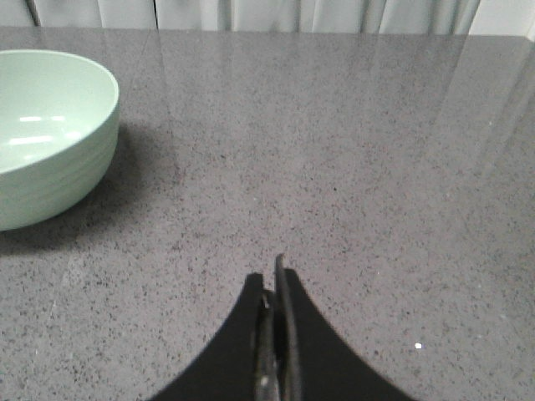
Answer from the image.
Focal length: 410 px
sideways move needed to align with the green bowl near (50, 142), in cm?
It's 22 cm left.
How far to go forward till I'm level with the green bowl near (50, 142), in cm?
That'd be 31 cm.
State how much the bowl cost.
Can't tell from the photo.
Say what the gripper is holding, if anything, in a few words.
Nothing.
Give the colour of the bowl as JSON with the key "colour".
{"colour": "light green"}
